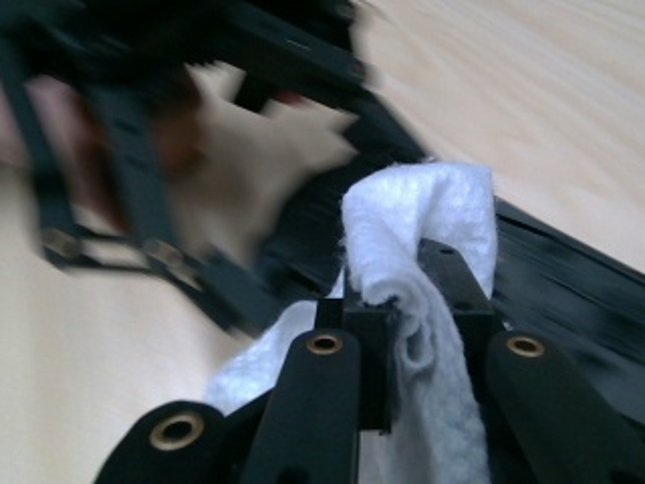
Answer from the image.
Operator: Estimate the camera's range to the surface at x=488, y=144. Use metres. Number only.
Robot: 0.19
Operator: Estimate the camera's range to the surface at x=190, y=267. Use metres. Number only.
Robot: 0.12
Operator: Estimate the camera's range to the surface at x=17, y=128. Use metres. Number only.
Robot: 0.11
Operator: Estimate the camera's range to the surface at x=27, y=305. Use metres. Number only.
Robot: 0.18
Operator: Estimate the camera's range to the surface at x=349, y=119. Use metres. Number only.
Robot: 0.15
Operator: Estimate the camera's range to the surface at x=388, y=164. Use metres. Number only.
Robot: 0.15
